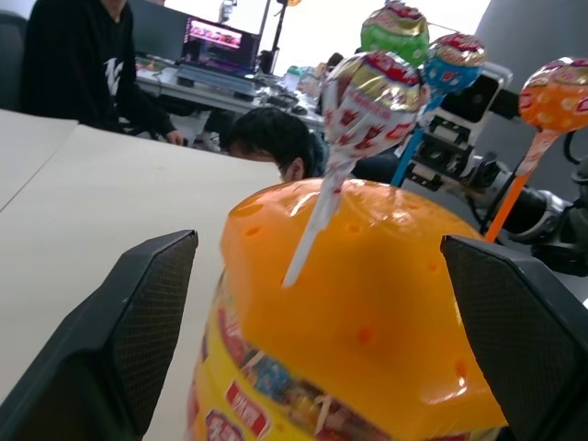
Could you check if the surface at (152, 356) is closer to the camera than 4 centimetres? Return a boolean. False
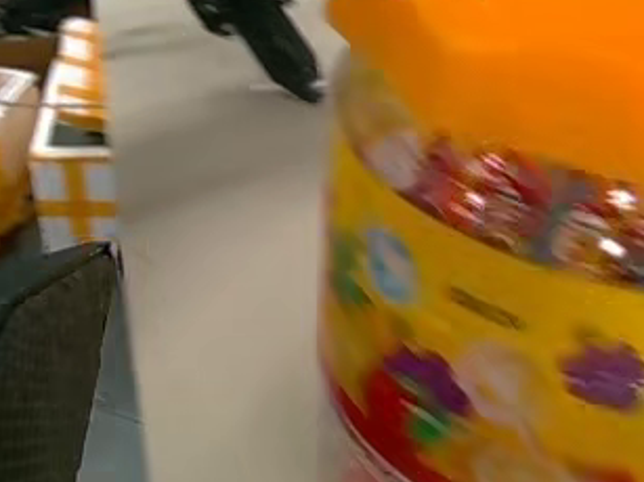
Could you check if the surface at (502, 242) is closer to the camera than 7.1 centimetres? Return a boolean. False
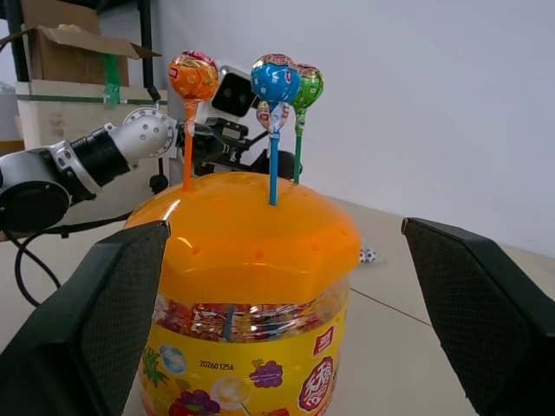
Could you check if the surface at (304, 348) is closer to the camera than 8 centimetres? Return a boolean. False
